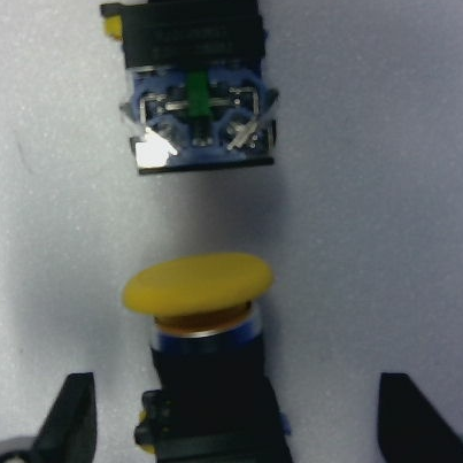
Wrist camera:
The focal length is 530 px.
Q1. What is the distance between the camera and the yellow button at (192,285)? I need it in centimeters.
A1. Around 13.4cm.

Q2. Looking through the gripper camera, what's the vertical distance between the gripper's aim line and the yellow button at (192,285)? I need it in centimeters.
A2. 3.8cm up.

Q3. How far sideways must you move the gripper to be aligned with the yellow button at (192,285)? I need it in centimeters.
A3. 1.5cm left.

